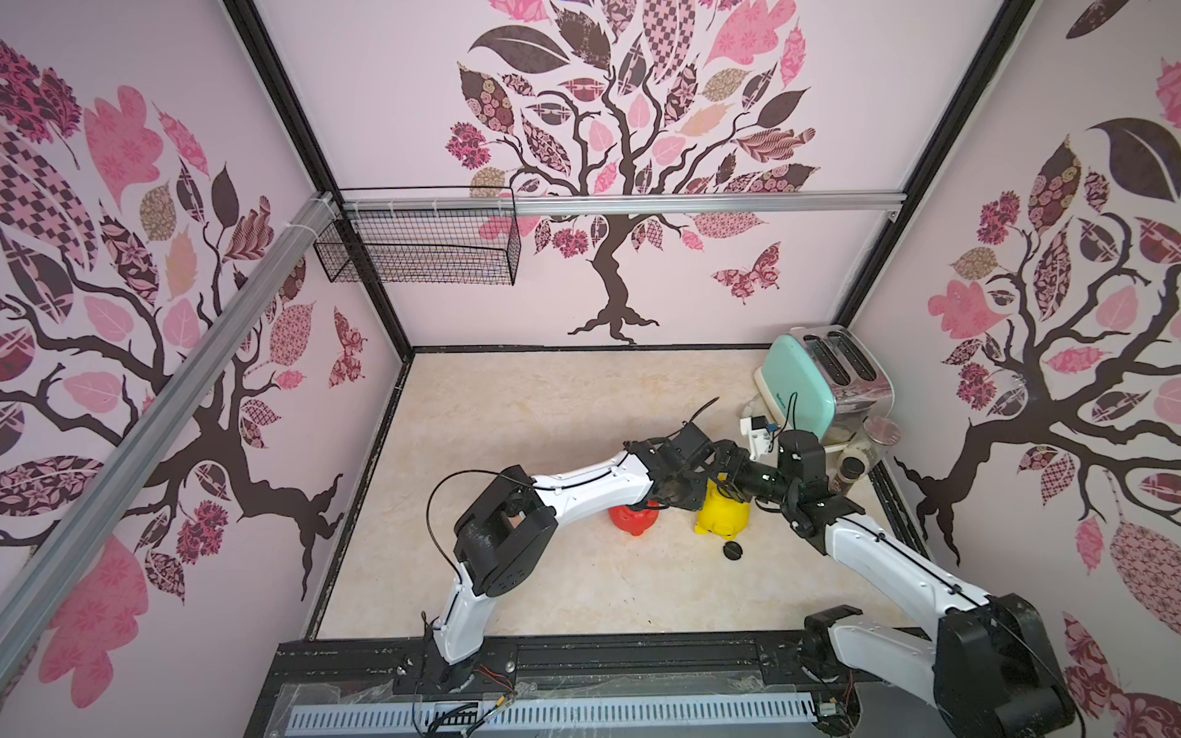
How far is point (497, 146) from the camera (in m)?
0.87
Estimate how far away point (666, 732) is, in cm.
69.8
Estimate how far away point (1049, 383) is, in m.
0.67
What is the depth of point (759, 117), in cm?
84.2
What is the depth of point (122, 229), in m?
0.53
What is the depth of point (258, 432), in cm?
74.0
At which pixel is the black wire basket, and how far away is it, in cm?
(410, 237), 96.8 cm
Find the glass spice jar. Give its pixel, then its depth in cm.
(878, 433), 87.8 cm
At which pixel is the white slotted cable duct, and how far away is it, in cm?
(400, 718), 70.7 cm
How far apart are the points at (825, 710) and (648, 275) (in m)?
0.94
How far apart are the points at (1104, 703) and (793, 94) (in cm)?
104.6
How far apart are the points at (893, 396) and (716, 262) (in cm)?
49.0
